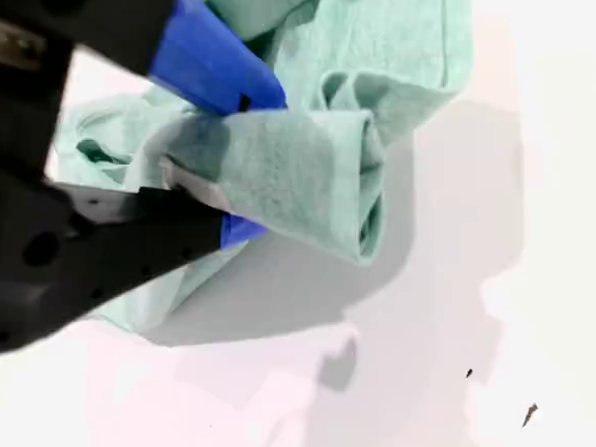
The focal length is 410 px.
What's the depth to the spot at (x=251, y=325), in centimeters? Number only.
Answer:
19.4
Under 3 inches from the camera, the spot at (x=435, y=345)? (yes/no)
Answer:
no
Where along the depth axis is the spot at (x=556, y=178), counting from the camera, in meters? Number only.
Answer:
0.144
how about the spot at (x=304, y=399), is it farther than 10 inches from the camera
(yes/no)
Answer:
no
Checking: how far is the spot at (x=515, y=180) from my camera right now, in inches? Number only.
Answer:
5.9
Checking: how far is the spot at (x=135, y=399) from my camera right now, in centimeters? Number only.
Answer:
23.7
